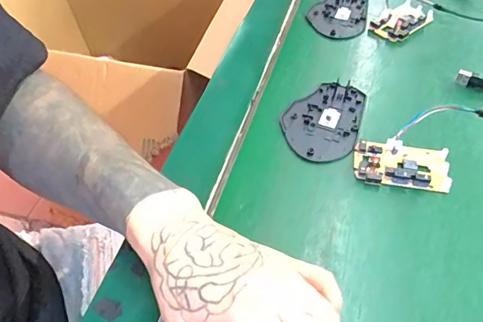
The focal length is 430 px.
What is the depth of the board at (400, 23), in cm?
53.1
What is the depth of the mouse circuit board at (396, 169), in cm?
37.7
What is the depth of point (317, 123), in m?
0.414
